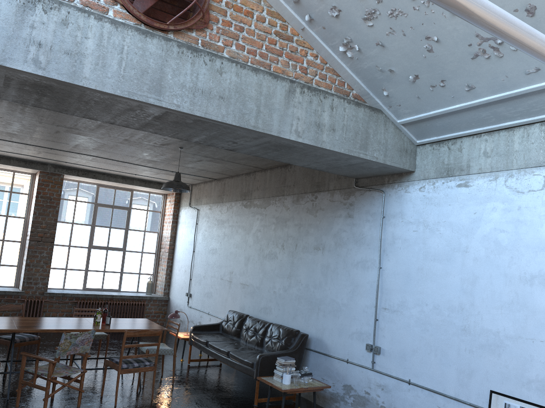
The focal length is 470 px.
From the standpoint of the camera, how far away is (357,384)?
256 inches

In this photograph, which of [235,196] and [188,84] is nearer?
[188,84]

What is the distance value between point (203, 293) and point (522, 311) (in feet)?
25.1

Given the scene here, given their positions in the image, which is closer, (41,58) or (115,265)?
(41,58)

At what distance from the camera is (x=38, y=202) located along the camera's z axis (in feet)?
37.1

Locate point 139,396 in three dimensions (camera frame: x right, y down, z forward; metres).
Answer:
(-1.91, 2.75, 6.75)

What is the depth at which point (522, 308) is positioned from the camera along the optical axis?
4.74 m

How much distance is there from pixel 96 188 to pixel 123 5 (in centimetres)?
990

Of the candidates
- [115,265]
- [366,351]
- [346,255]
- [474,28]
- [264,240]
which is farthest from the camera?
[115,265]

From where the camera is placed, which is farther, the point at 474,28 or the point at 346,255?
the point at 346,255

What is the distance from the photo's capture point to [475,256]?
5.26 m

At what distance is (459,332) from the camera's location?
17.4 ft

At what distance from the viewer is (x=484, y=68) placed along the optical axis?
4617mm

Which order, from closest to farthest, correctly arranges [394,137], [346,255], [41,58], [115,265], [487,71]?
[41,58] < [487,71] < [394,137] < [346,255] < [115,265]

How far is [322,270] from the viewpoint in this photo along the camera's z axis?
7482 millimetres

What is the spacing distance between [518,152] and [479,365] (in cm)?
231

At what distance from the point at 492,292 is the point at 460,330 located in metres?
0.59

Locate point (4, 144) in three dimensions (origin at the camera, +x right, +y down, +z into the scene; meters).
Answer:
(-5.35, -1.19, 9.42)

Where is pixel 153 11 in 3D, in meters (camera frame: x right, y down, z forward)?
(-1.19, -1.93, 4.73)

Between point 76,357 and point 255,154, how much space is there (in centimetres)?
549

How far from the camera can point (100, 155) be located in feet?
31.7

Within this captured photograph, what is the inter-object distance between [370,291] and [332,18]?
3612mm

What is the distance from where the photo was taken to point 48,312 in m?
11.3
